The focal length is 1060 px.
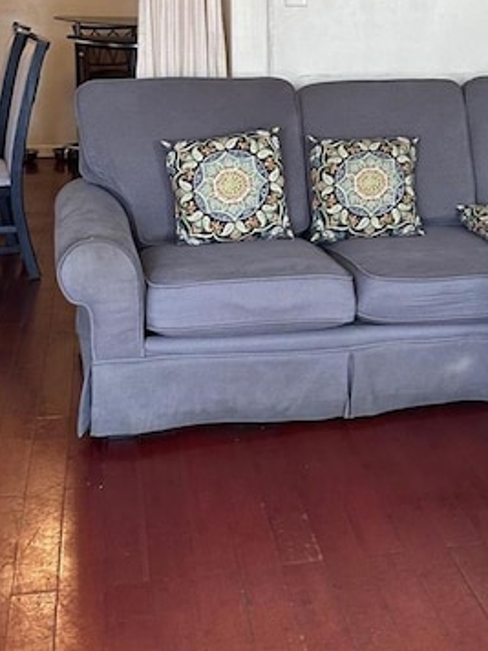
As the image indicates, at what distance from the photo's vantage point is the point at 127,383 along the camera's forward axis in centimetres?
288

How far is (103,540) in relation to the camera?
98.6 inches

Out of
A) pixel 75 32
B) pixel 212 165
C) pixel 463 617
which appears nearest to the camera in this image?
pixel 463 617

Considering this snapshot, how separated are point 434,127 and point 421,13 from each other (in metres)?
0.50

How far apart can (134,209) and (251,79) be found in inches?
23.8

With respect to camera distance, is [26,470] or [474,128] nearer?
[26,470]

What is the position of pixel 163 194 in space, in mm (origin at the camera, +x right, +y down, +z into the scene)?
(-246, -406, 3291)

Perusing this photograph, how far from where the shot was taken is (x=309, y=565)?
237cm

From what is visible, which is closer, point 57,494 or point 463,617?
point 463,617

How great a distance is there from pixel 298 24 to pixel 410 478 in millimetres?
1708

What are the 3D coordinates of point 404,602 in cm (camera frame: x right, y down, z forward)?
(33, 56, 223)

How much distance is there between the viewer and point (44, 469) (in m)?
2.85

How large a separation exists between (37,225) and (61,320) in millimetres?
1609

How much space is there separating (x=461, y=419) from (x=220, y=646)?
1201mm

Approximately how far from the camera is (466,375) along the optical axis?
305cm

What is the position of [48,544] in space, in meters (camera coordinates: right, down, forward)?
(-0.43, 0.48, 2.50)

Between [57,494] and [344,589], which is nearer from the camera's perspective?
[344,589]

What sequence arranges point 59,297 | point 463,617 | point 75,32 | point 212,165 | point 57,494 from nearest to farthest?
point 463,617, point 57,494, point 212,165, point 59,297, point 75,32

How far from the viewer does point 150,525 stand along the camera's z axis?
2.56m

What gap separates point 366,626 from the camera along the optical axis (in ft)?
7.08

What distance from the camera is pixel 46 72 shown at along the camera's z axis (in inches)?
295

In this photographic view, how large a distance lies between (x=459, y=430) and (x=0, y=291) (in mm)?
2061

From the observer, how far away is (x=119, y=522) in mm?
2579
